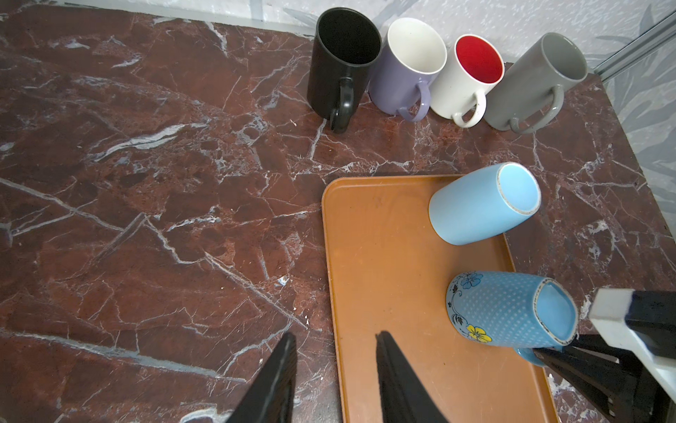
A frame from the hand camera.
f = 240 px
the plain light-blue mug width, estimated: 7.4 cm
